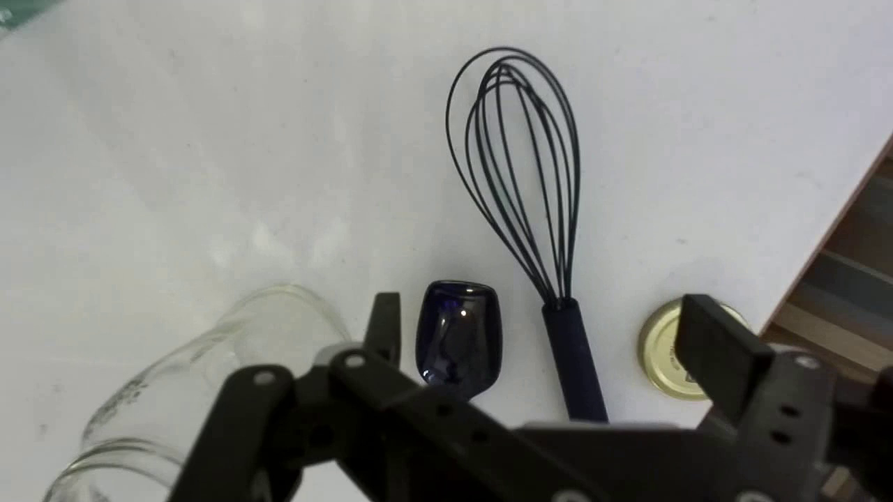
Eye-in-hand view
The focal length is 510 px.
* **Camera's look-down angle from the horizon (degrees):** 78°
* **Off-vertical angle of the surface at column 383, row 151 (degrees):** 90°
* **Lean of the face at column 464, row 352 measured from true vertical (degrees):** 81°
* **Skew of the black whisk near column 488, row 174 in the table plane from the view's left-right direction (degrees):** 71°
